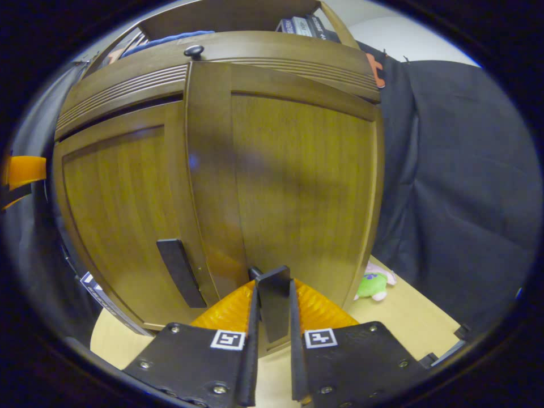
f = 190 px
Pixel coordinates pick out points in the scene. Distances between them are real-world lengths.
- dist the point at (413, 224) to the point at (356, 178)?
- 908 mm
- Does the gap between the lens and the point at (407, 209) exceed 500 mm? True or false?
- True
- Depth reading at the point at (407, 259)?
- 806 mm
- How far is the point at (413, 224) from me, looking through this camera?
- 772 mm
